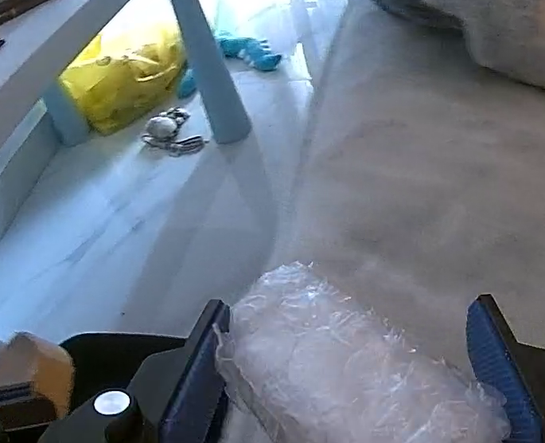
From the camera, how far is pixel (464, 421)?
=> Approximately 7.6 cm.
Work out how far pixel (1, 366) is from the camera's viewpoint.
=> Maybe 22.0 cm.
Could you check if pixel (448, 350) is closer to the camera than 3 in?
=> no
